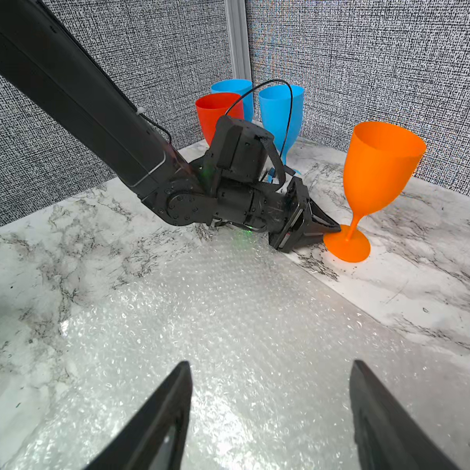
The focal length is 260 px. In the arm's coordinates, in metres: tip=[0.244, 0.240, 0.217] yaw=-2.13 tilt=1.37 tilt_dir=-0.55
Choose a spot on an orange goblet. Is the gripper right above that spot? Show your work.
Orange goblet: at (384, 178)
Spot straight below the gripper: below the image
Offset right in the image ≈ 0.117 m
Offset up in the image ≈ 0.214 m
Image right, in the arm's axes = (cos(yaw), sin(yaw)) = (cos(-2.13), sin(-2.13)) = (-0.531, -0.848)
Image up, in the arm's axes = (-sin(yaw), cos(yaw)) = (0.848, -0.531)
Move = offset right · image right + offset up · image up = 0.117 · (-0.531, -0.848) + 0.214 · (0.848, -0.531) = (0.119, -0.213) m
Goal = tip + move = (0.244, 0.240) + (0.119, -0.213) = (0.363, 0.027) m
Distance to move = √(0.119² + (-0.213)²) = 0.244 m
Lined up (within 0.02 m)? 0.244 ≥ 0.02, so no
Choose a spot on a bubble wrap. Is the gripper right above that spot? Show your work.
Bubble wrap: at (230, 309)
Spot straight below the gripper: below the image
Offset right in the image ≈ -0.073 m
Offset up in the image ≈ 0.176 m
Image right, in the arm's axes = (cos(yaw), sin(yaw)) = (cos(-2.13), sin(-2.13)) = (-0.531, -0.848)
Image up, in the arm's axes = (-sin(yaw), cos(yaw)) = (0.848, -0.531)
Move = offset right · image right + offset up · image up = -0.073 · (-0.531, -0.848) + 0.176 · (0.848, -0.531) = (0.188, -0.032) m
Goal = tip + move = (0.244, 0.240) + (0.188, -0.032) = (0.432, 0.208) m
Distance to move = √(0.188² + (-0.032)²) = 0.191 m
Lined up (within 0.02 m)? 0.191 ≥ 0.02, so no
